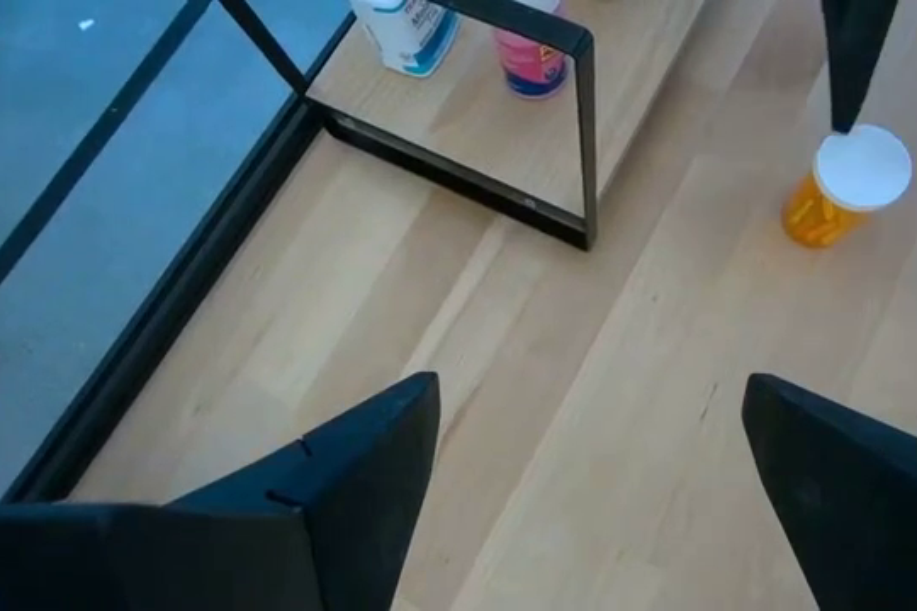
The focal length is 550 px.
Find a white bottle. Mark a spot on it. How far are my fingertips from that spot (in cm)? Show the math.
Where the fingertips would meet: at (590, 406), depth ≈ 11.0 cm
White bottle: at (405, 33), depth ≈ 30.1 cm
Ahead = object depth − fingertip depth = 30.1 − 11.0 = 19.1 cm
Right of the fingertips ≈ -8.4 cm
Down from the fingertips ≈ -17.2 cm
Distance = √(ahead² + right² + down²) = √(19.1² + (-8.4)² + (-17.2)²) = 27.0 cm
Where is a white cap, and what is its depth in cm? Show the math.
Pixel: (861, 160)
Opposite edges: (819, 184), (907, 153)
Apparent size = √((907 − 819)² + (184 − 153)²) = 93 px
Physical size ≈ 4.7 cm
Depth = focal length × physical size ÷ apparent size = 550 × 4.7 ÷ 93 = 27.8 cm
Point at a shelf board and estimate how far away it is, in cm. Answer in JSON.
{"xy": [454, 111], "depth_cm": 32.7}
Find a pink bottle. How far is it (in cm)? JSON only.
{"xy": [532, 61], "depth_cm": 28.7}
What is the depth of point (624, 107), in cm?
31.7
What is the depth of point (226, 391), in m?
0.344
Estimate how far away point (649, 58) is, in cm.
32.4
